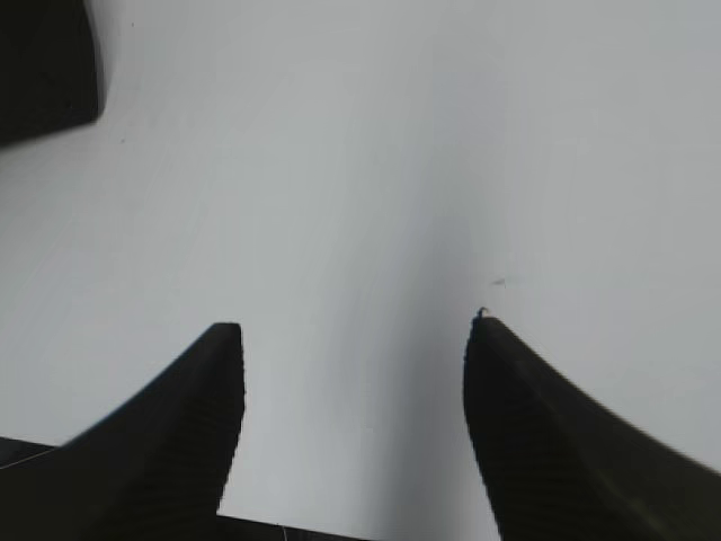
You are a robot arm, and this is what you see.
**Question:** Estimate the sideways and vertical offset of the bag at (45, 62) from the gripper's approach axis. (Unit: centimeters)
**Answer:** 18.9cm to the left and 3.6cm up

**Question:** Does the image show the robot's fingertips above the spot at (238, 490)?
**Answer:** yes

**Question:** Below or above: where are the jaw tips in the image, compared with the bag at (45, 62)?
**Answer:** below

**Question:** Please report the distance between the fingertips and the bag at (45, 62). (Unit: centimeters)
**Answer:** about 33.2cm

